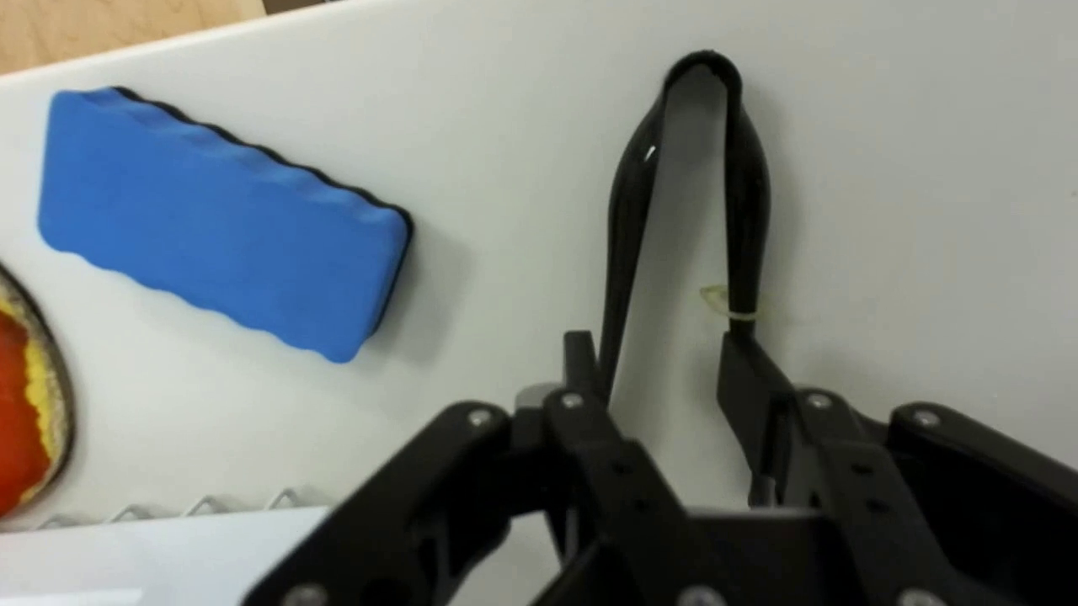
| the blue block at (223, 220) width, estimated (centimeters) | 5 |
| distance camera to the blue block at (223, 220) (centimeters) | 19 |
